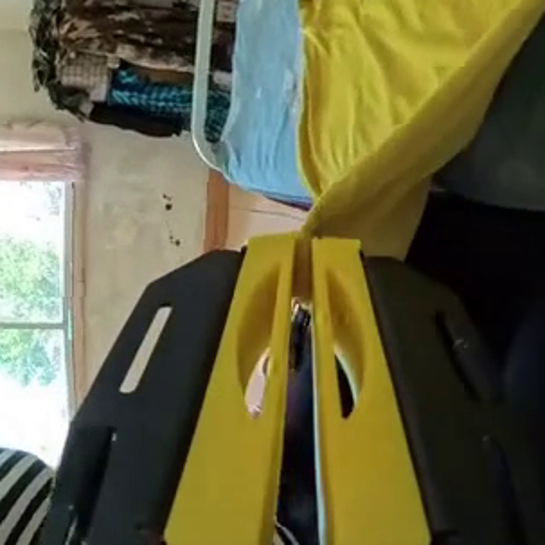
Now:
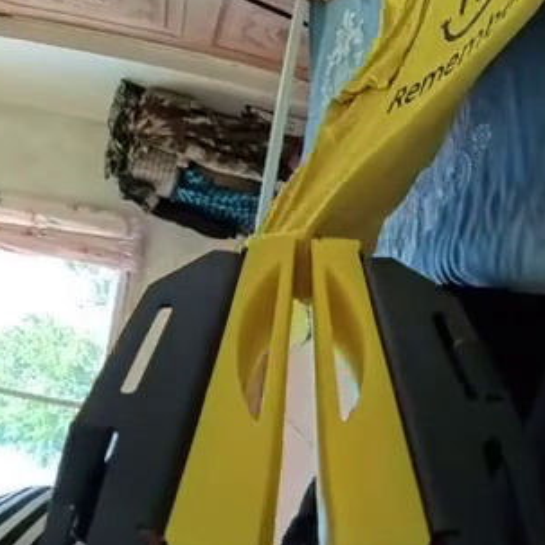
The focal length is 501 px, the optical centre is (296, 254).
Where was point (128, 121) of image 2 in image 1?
[51, 27]
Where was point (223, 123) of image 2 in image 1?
[152, 15]
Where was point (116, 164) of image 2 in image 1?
[44, 74]
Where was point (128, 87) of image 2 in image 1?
out of view
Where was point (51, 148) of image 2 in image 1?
out of view
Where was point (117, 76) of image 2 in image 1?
out of view
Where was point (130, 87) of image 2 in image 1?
out of view
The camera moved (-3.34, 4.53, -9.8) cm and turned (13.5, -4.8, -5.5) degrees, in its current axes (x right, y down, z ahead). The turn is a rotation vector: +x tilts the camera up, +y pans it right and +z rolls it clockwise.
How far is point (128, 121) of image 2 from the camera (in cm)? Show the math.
Match in image 1: (51, 27)
Lens distortion: too large to triangulate
Estimated depth ≈ 297.2 cm
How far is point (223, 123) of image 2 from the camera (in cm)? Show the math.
Match in image 1: (152, 15)
Lens distortion: too large to triangulate
Estimated depth ≈ 300.1 cm
